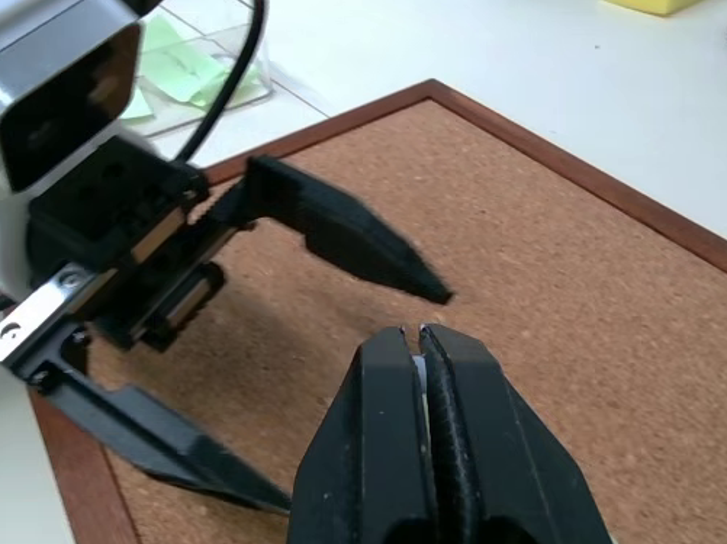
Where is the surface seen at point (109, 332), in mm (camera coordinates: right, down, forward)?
(-77, 19, 171)

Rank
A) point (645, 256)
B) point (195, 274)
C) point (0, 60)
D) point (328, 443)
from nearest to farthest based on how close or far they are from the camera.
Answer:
point (328, 443), point (0, 60), point (195, 274), point (645, 256)

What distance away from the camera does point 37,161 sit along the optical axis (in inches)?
5.39

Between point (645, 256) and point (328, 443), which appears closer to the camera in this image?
point (328, 443)

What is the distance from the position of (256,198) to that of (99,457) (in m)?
0.11

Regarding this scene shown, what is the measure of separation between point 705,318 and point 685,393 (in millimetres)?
43

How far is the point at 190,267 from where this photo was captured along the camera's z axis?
189 millimetres

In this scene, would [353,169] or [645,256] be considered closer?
[645,256]

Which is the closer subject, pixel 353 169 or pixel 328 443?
pixel 328 443

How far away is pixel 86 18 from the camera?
119 mm

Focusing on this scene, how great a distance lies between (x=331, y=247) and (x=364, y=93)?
0.25m

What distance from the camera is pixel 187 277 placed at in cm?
18.8

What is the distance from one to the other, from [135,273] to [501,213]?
18.1 cm

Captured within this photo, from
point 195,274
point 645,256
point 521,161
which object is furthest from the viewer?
point 521,161

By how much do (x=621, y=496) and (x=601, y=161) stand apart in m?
0.21

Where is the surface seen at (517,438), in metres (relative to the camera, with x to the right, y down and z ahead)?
(0.018, 0.020, 0.067)

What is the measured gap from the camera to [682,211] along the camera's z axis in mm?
300

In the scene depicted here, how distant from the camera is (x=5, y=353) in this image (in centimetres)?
14.1

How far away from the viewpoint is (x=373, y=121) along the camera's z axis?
0.36 metres

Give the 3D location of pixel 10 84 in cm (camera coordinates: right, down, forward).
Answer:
(-6.9, -3.6, 11.0)

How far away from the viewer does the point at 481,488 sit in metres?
0.06

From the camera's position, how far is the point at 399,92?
0.38m

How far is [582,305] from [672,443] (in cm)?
6.6
